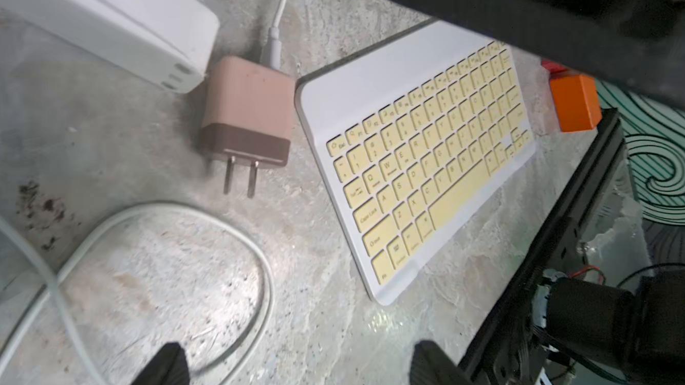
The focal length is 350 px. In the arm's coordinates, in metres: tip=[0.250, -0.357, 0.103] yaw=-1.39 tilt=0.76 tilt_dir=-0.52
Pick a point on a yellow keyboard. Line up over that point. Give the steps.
Yellow keyboard: pixel (422, 150)
Where the gripper would land: (200, 282)
Gap right in the picture ~ 0.161 m
Gap up in the picture ~ 0.071 m
Picture right, in the arm's axes = (cos(yaw), sin(yaw)) = (cos(-1.39), sin(-1.39)) = (0.180, -0.984)
Picture up, in the arm's axes = (-sin(yaw), cos(yaw)) = (0.984, 0.180)
Move = gap right * picture right + gap up * picture up = 0.161 * (0.180, -0.984) + 0.071 * (0.984, 0.180) = (0.099, -0.146) m
New position = tip + move = (0.250, -0.357) + (0.099, -0.146) = (0.349, -0.503) m
Distance to move = sqrt(0.099**2 + (-0.146)**2) = 0.176 m
Lined up before moving (within 0.02 m)? 0.176 >= 0.02, so no
